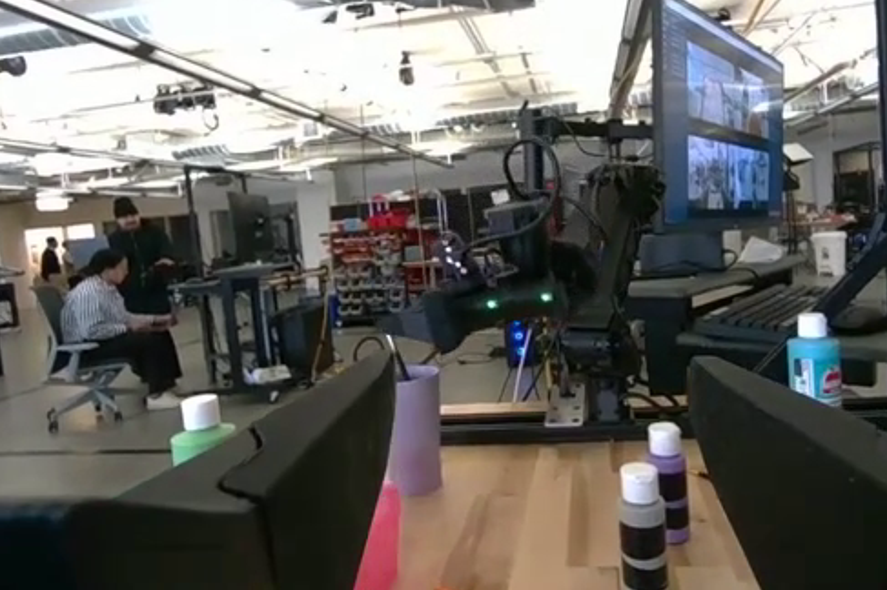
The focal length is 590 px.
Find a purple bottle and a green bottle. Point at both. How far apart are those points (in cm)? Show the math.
Purple bottle: pixel (663, 434), depth ≈ 48.2 cm
Green bottle: pixel (206, 423), depth ≈ 47.1 cm
Offset in the image plane ≈ 37.0 cm
Depth offset = 48.2 - 47.1 = 1.1 cm
Straight-line distance = sqrt(offset in the image plane^2 + depth offset^2) = sqrt(37.0^2 + 1.1^2) = 37.0 cm
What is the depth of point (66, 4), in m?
3.361
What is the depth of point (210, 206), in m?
4.563
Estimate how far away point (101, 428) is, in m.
3.027
